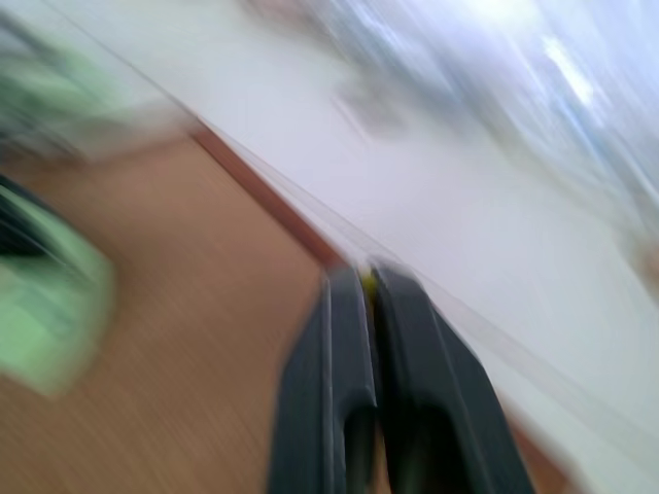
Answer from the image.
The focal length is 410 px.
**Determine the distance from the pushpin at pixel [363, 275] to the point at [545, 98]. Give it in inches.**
~15.0 inches

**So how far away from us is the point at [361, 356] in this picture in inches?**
~2.4 inches

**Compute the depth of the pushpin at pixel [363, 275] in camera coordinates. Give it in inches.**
~3.3 inches

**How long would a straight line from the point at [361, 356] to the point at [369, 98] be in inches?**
~15.6 inches

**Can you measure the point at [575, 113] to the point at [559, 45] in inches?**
~2.4 inches

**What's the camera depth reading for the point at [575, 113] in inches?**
~14.3 inches

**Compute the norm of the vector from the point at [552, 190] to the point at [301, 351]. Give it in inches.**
~14.8 inches

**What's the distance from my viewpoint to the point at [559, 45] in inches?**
~14.1 inches

